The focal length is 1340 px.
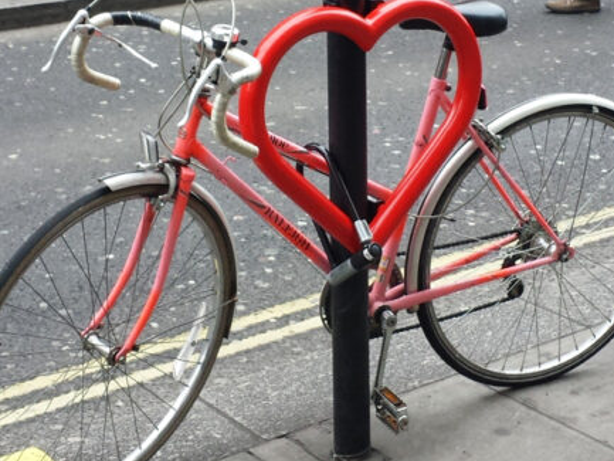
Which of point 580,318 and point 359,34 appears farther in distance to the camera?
point 580,318

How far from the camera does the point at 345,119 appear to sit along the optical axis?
3.47 m

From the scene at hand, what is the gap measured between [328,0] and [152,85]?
4.68 metres

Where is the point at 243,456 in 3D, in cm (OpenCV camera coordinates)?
(-18, 64, 380)

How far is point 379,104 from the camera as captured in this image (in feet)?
24.7

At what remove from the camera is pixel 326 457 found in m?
3.79

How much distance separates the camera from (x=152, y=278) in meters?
3.76

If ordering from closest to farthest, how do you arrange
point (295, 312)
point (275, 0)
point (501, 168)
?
1. point (501, 168)
2. point (295, 312)
3. point (275, 0)

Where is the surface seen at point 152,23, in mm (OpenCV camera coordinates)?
(-380, -510, 3316)

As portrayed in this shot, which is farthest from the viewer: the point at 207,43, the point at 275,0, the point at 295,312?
the point at 275,0

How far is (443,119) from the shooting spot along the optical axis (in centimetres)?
392

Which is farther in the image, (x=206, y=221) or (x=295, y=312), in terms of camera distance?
(x=295, y=312)

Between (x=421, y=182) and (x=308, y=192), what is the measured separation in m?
0.41

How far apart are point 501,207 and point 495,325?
0.56 metres

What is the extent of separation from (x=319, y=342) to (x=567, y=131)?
1.23 m

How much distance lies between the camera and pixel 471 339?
4466mm

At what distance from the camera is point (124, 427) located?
4022 millimetres

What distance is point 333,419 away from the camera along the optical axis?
3.77m

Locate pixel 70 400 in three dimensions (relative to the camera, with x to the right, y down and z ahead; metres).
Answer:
(-0.74, 0.53, 4.21)

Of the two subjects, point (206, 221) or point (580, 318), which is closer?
point (206, 221)

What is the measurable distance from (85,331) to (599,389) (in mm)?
1658

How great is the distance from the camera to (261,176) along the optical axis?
628cm

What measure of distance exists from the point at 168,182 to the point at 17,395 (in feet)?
4.26
